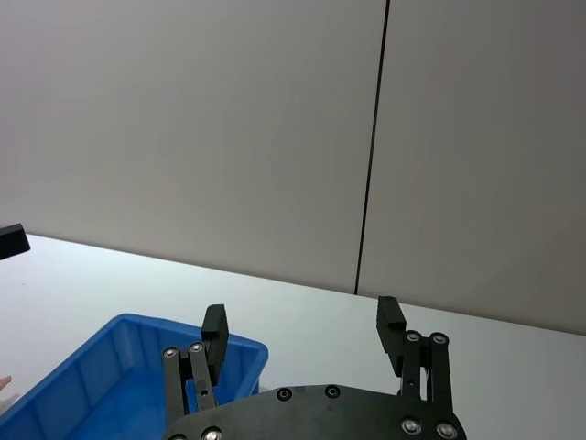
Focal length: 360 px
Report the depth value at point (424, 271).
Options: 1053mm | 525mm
525mm
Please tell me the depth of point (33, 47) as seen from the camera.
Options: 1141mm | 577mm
577mm
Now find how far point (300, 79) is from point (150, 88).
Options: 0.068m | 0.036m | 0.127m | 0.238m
0.238m
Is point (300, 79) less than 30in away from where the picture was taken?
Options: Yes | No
Yes
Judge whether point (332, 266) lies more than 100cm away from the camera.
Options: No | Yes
No
